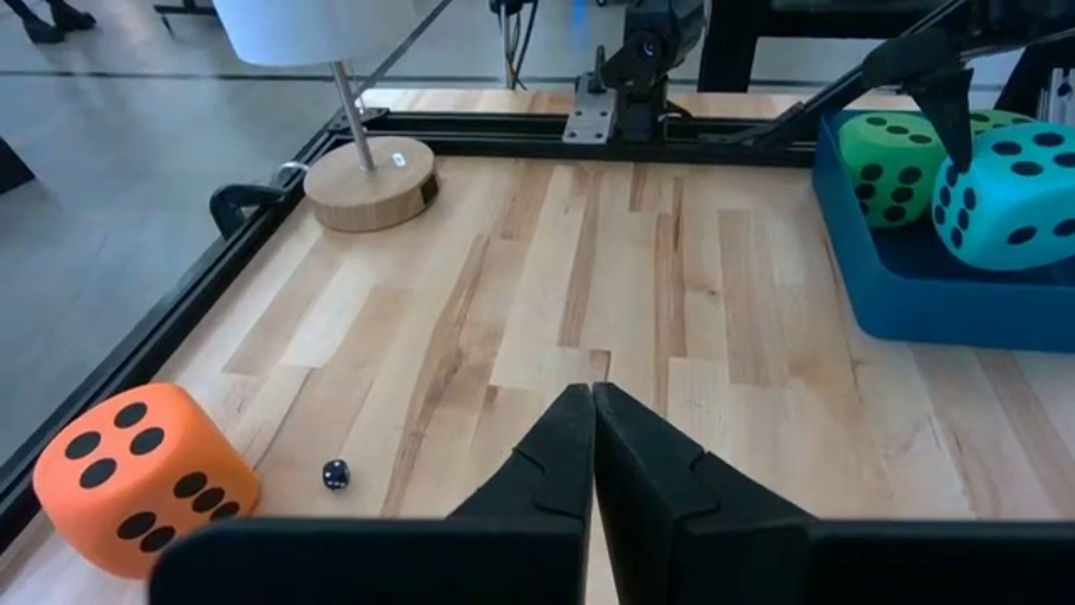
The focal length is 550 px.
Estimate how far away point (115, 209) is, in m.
2.376
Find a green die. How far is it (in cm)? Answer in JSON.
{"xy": [894, 152], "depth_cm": 45.3}
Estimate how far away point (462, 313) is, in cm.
46.3
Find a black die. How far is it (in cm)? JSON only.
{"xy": [333, 473], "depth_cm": 35.1}
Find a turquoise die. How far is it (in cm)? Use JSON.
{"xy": [1001, 204], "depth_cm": 36.9}
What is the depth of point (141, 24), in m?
4.175
